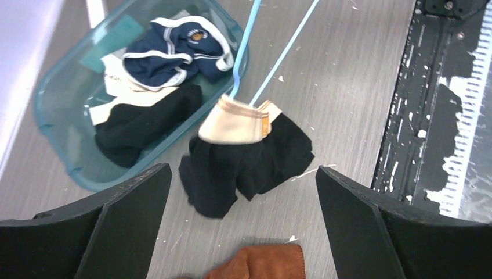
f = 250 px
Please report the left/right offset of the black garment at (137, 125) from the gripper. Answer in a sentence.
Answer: In the left-right direction, the black garment at (137, 125) is displaced from the claw by 16.9 centimeters to the left.
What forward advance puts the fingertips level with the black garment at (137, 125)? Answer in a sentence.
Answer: For the fingertips to be even with the black garment at (137, 125), the arm must advance 19.1 centimeters.
